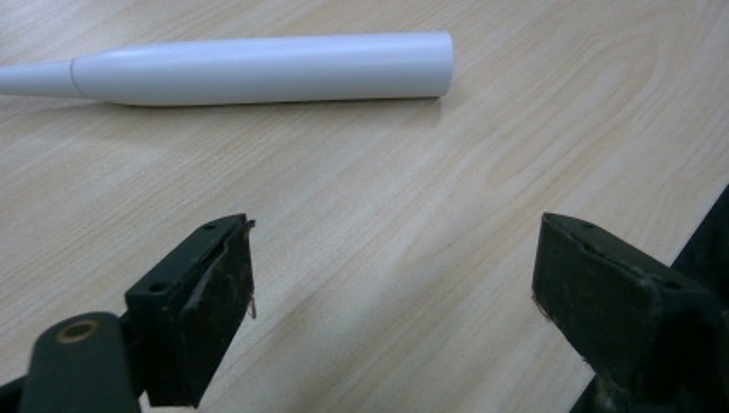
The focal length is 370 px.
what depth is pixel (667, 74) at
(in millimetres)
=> 171 millimetres
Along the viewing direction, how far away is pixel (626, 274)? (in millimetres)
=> 66 millimetres
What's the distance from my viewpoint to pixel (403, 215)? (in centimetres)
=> 13.9 centimetres
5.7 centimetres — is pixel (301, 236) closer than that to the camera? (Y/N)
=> N
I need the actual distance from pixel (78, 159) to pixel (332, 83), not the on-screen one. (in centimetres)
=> 10.6 centimetres
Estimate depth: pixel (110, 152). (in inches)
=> 5.9 inches
